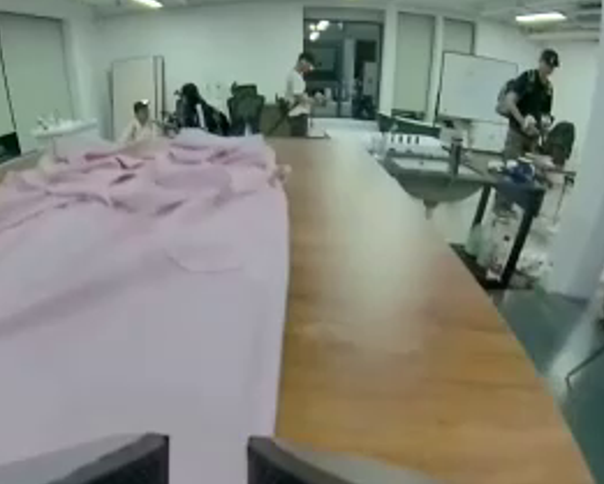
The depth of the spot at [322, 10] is 229.3 inches.
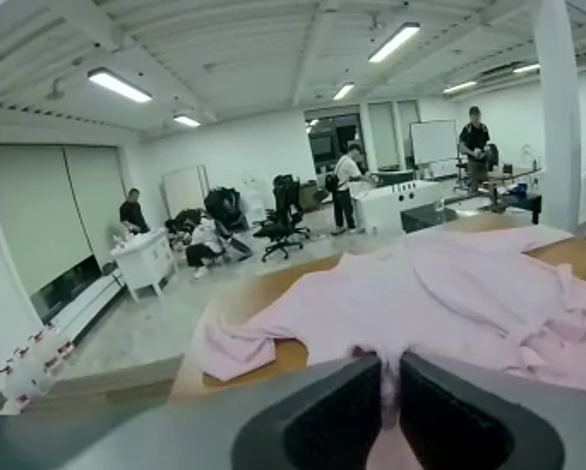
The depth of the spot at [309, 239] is 178.9 inches.
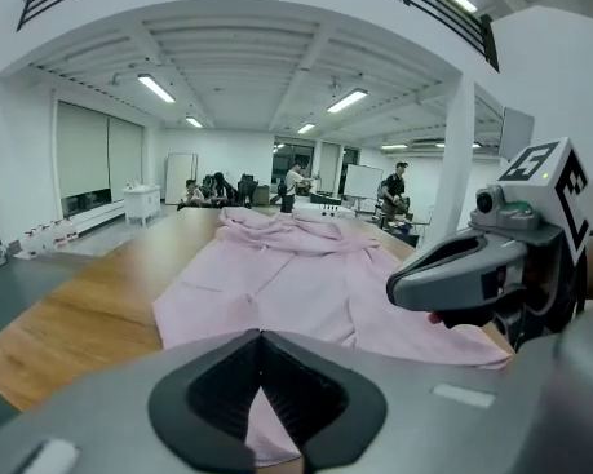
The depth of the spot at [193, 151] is 189.7 inches.
